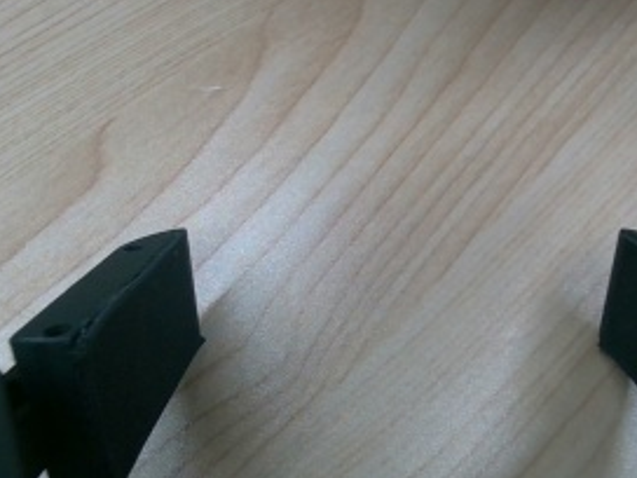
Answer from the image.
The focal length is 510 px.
Distance from camera: which is greater, the spot at (97, 268) or the spot at (305, 169)?
spot at (305, 169)
From the camera, how far is the spot at (439, 364), in mm? Leave out the unit.
96
distance from camera to the spot at (567, 22), in mm? Leave out the unit.
136
How far away does the spot at (361, 80) sit from the point where this was shot, in mm? Leave out the unit.
131
